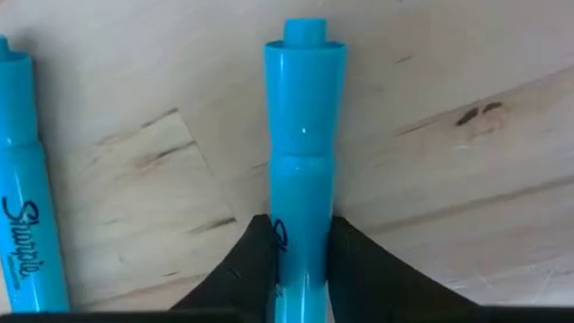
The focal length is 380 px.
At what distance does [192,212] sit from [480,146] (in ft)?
0.239

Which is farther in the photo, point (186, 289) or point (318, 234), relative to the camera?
point (186, 289)

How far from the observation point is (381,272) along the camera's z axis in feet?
0.237

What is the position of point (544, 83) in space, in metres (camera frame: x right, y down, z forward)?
(0.053, -0.016, 0.080)

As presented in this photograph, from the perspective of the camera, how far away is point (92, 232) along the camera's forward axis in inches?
4.31

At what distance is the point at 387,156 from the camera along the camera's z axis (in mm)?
90

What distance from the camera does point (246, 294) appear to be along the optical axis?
0.063m

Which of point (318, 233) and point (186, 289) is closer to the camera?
point (318, 233)

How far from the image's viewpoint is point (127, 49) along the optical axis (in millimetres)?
88

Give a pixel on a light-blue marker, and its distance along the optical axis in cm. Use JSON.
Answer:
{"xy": [299, 151], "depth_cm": 8.2}

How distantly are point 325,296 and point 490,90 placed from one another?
0.061 metres

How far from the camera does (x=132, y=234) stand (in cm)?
10.8

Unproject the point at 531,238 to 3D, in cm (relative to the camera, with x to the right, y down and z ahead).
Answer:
(5.8, 1.8, 9.3)

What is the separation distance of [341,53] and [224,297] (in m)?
0.052

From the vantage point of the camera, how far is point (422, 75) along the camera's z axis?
0.271 ft

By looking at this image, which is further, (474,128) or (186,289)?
(186,289)

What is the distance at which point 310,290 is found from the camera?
3.69 inches
